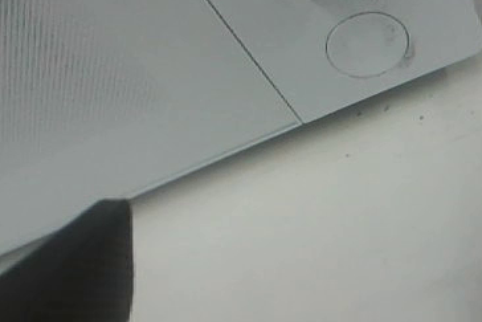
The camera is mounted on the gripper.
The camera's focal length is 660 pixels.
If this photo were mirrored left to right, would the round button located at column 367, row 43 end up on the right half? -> No
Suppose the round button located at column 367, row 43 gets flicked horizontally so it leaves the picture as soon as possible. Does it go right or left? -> Right
